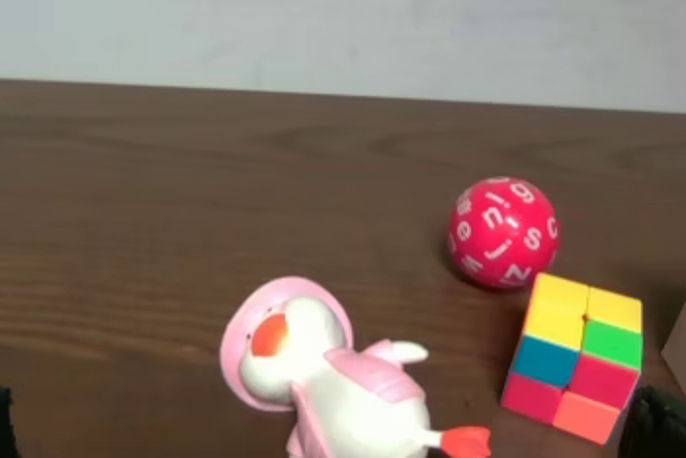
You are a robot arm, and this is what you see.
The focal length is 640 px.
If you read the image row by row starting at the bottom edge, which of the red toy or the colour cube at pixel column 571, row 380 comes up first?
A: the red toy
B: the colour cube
B

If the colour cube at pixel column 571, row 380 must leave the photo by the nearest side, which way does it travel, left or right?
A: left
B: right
B

